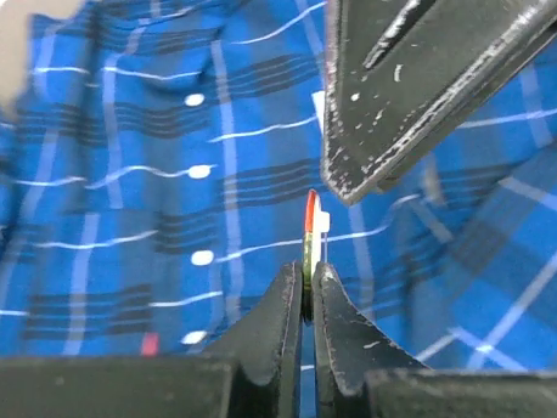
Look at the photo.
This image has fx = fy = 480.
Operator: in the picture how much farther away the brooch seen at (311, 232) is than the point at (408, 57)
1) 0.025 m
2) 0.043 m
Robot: 1
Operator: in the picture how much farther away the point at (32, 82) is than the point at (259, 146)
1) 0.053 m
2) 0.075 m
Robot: 2
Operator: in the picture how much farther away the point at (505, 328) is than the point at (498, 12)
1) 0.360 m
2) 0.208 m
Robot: 2
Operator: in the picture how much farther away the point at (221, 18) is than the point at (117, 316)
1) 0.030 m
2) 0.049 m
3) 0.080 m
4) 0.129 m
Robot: 4
